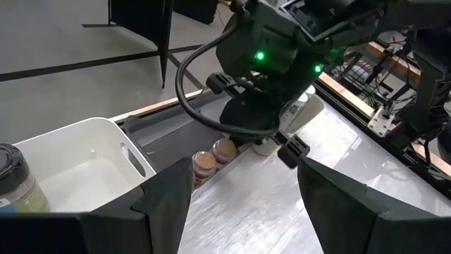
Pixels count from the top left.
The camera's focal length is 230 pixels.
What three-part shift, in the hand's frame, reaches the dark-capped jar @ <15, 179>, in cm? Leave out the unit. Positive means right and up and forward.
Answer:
(-19.7, -5.5, +7.5)
